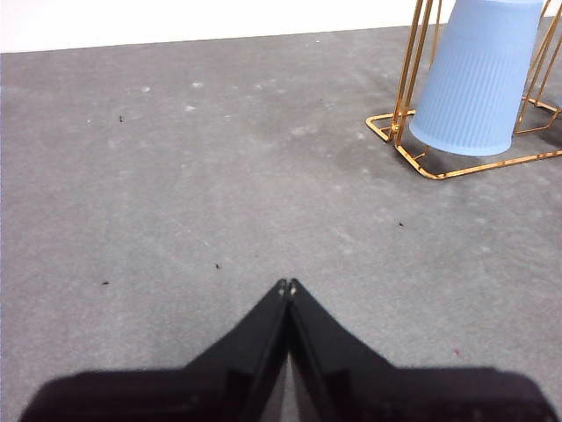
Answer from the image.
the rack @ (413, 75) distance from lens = 36.8 centimetres
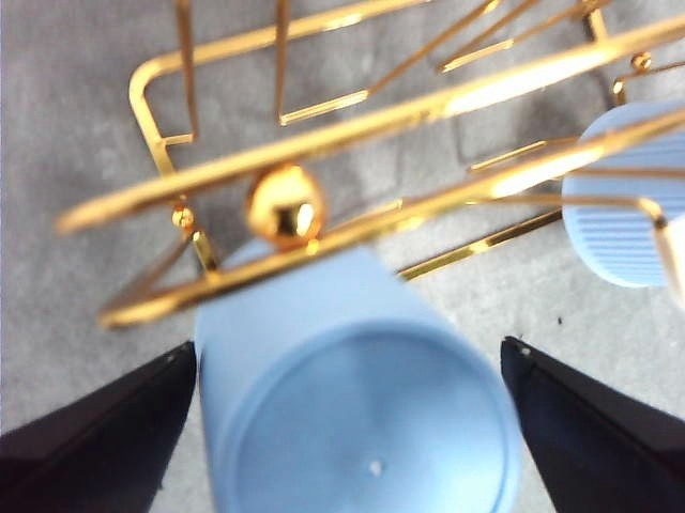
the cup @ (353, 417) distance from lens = 9.5 centimetres
